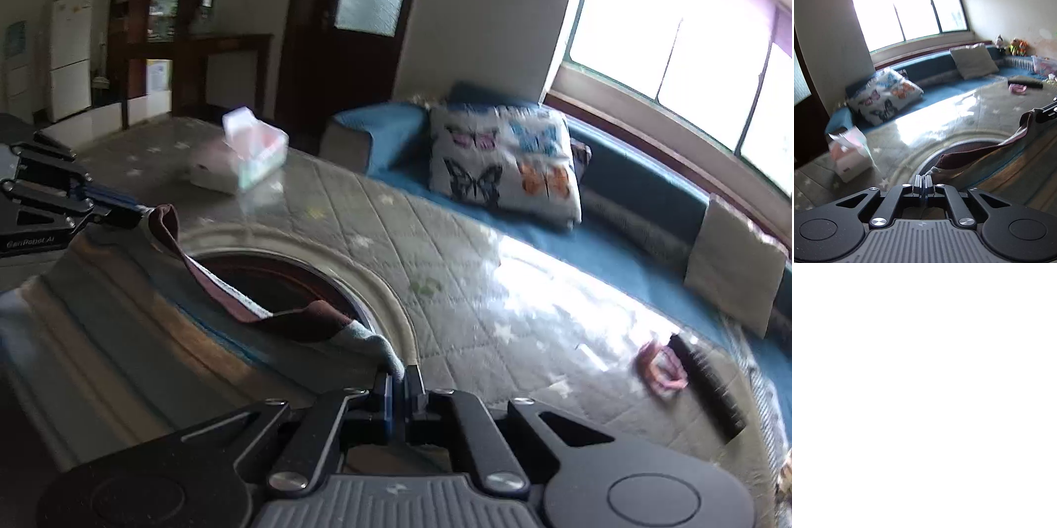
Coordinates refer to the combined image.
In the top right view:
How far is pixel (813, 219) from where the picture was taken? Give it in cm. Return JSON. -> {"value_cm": 4.7}
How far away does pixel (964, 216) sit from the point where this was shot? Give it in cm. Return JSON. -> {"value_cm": 6.2}
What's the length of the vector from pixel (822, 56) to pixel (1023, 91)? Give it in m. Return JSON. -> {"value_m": 1.943}
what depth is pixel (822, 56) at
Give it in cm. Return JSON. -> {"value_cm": 130.4}
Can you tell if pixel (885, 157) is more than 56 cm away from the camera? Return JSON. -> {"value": false}
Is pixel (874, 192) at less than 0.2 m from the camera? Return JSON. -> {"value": true}
